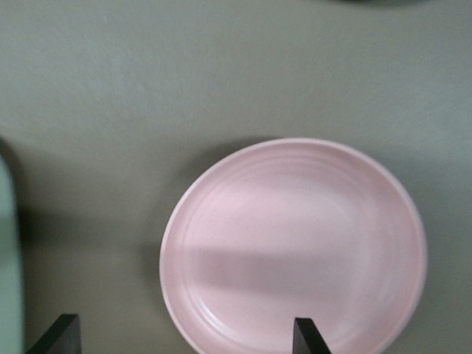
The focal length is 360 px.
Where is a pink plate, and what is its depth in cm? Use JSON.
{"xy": [295, 228], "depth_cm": 28.8}
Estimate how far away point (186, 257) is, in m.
0.290
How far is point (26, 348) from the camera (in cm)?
31.7
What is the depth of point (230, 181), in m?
0.279
